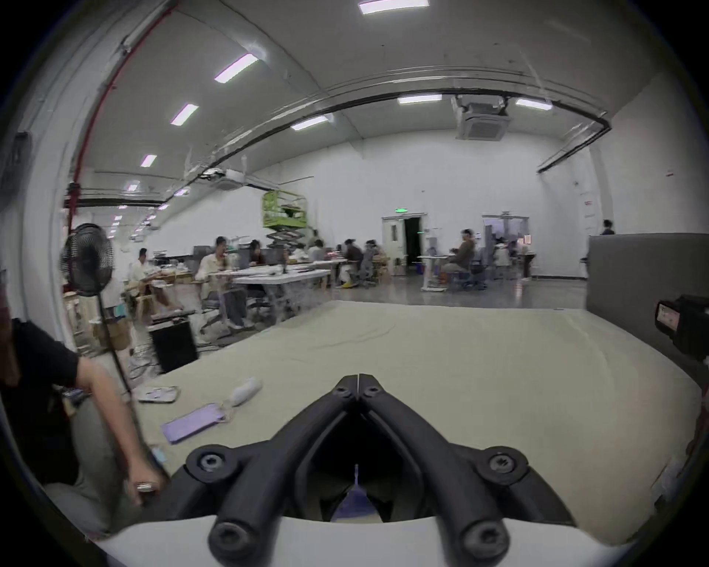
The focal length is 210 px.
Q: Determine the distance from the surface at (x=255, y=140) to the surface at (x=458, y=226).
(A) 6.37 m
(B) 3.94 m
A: (A)
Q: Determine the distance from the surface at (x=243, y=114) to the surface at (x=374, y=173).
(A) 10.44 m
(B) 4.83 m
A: (B)
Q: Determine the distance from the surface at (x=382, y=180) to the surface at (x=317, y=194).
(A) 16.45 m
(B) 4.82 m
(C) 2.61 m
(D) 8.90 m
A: (C)
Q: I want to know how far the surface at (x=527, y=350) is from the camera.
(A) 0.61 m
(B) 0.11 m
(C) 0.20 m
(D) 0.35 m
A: (A)
